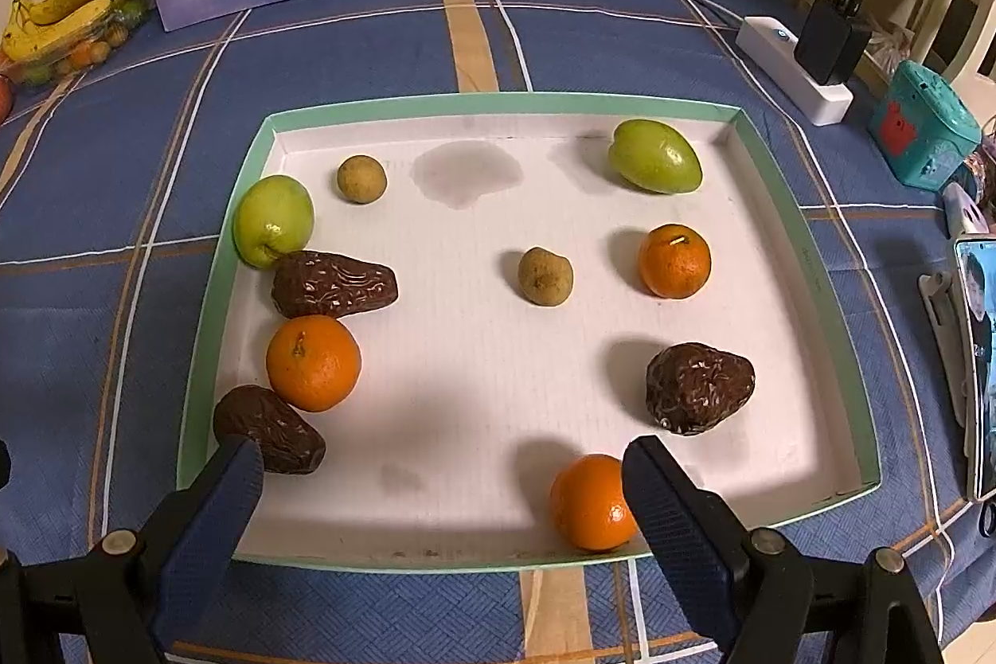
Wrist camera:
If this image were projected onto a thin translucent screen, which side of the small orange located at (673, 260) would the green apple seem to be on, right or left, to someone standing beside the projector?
left
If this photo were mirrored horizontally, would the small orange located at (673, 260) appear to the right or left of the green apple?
left
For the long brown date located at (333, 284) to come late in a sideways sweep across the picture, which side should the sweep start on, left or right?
right
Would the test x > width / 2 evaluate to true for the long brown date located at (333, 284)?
no
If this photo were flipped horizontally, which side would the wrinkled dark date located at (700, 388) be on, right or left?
left
